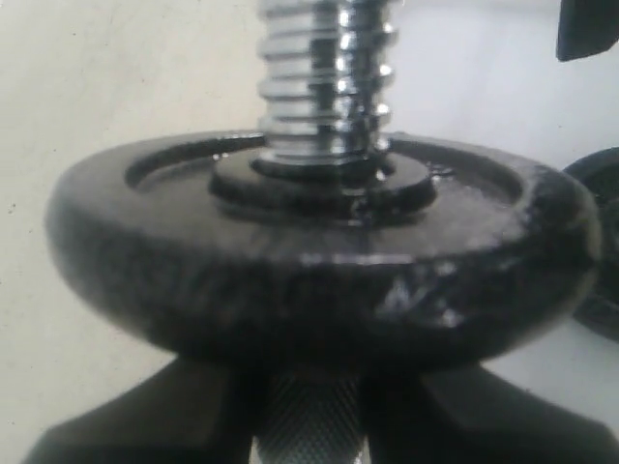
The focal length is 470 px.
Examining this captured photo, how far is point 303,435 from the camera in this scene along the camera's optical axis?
0.295 ft

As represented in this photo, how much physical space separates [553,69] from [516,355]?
15.7cm

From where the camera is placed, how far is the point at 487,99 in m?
0.272

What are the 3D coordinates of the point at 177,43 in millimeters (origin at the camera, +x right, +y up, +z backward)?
(-103, 133, -380)

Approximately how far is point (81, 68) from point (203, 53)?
118 millimetres

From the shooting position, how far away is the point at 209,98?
0.346 m

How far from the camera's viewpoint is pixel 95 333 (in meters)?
0.298

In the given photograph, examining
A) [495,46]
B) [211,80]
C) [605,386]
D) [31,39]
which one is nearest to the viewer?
[605,386]

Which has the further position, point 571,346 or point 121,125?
point 121,125

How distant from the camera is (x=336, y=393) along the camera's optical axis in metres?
0.089

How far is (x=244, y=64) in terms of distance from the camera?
1.140 ft

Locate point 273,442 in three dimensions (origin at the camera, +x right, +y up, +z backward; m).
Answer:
(-0.007, -0.045, -0.092)

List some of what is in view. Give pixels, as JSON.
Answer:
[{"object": "mounted disc", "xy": [320, 261]}]

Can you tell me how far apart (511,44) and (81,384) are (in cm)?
32.3

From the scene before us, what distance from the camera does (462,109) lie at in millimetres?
274

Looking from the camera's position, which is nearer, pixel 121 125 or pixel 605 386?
pixel 605 386

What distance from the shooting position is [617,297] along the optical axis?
0.637ft

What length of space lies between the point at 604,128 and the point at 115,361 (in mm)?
299
